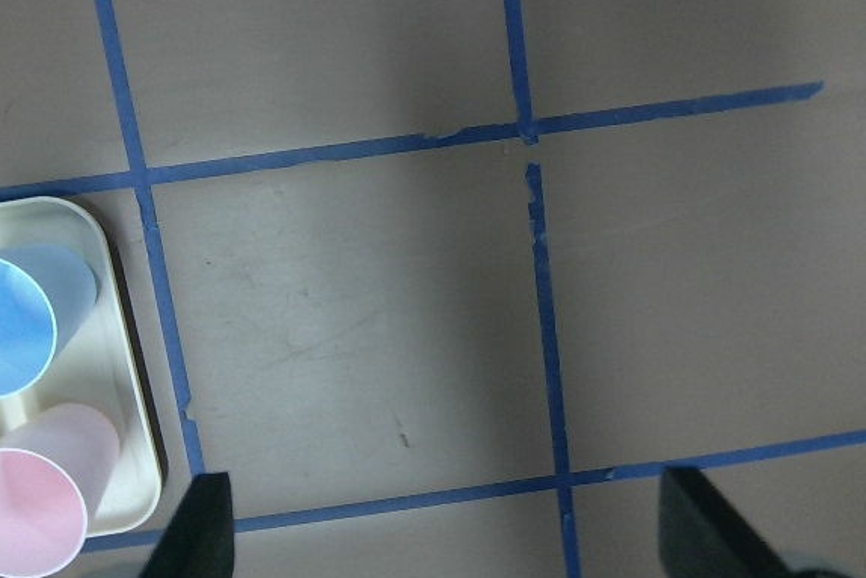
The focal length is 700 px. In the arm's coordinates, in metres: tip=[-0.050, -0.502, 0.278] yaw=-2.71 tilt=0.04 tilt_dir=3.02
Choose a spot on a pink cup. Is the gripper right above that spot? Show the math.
Pink cup: at (18, 512)
Going straight down, the gripper lands at: (394, 264)
Offset right in the image: about -0.211 m
Offset up in the image: about -0.120 m
Image right, in the arm's axes = (cos(yaw), sin(yaw)) = (cos(-2.71), sin(-2.71)) = (-0.908, -0.418)
Image up, in the arm's axes = (-sin(yaw), cos(yaw)) = (0.418, -0.908)
Move = offset right * image right + offset up * image up = -0.211 * (-0.908, -0.418) + (-0.120) * (0.418, -0.908) = (0.141, 0.197) m
New position = tip + move = (-0.050, -0.502) + (0.141, 0.197) = (0.091, -0.305) m
Length of the move = sqrt(0.141^2 + 0.197^2) = 0.242 m
Lined up (within 0.02 m)? 0.242 >= 0.02, so no
